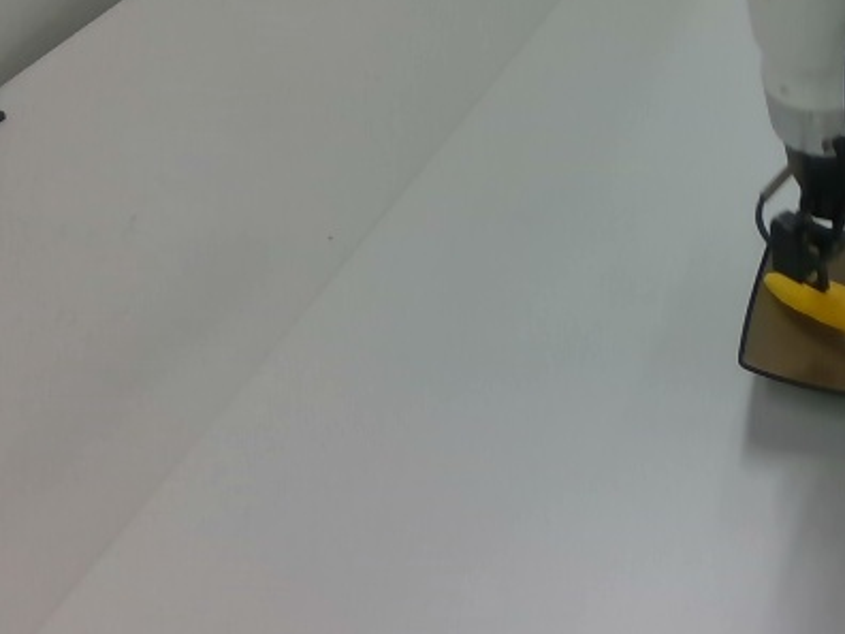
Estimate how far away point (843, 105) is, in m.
0.84
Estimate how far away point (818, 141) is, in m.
0.87
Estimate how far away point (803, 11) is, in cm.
77.5
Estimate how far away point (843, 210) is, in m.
0.96
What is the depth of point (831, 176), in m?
0.91
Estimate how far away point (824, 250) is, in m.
0.98
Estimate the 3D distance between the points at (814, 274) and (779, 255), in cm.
4.4
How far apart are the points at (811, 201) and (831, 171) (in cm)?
4.8
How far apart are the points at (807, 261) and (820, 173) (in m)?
0.08
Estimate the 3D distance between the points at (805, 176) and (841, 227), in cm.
6.6
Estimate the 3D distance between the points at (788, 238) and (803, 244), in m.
0.01
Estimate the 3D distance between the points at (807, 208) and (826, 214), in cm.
1.6
